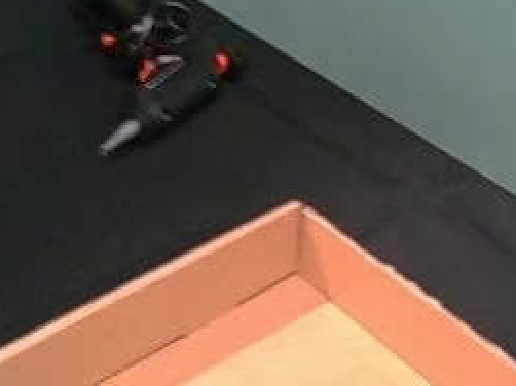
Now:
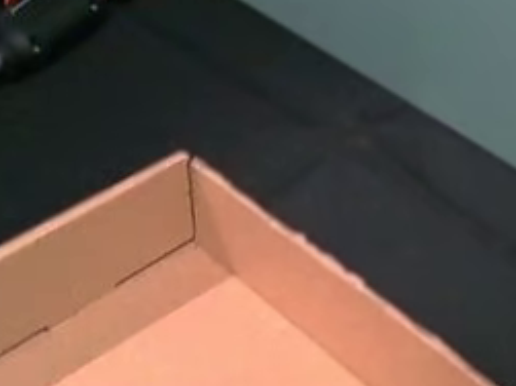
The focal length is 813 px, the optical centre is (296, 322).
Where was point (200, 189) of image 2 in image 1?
[308, 231]
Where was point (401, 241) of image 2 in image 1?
[465, 278]
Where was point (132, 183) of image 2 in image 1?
[257, 224]
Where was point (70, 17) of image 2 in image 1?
[194, 93]
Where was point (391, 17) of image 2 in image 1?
[449, 93]
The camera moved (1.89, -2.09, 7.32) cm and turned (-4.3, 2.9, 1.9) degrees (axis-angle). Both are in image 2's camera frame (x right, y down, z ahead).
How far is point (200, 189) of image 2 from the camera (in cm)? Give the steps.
In image 1: (308, 231)
Lens distortion: small
Corrected for the turn = (308, 231) rotated by (4.3, -2.9, -1.9) degrees = (263, 169)
Parallax in x = 263 - 200 = 63 px
Pixels from centre = 263 - 296 = -33 px
Depth = (focal length * move right - pixels from centre * move ahead) / parallax = (813 * 1.89 - (-33) * 7.32) / 63 = (1536.57 - (-241.56)) / 63 = 1778.13 / 63 = 28.2 cm
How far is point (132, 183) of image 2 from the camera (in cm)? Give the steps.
In image 1: (257, 224)
Lens distortion: small
Corrected for the turn = (257, 224) rotated by (4.3, -2.9, -1.9) degrees = (211, 163)
Parallax in x = 211 - 132 = 79 px
Pixels from centre = 211 - 296 = -85 px
Depth = (focal length * move right - pixels from centre * move ahead) / parallax = (813 * 1.89 - (-85) * 7.32) / 79 = (1536.57 - (-622.2)) / 79 = 2158.77 / 79 = 27.3 cm
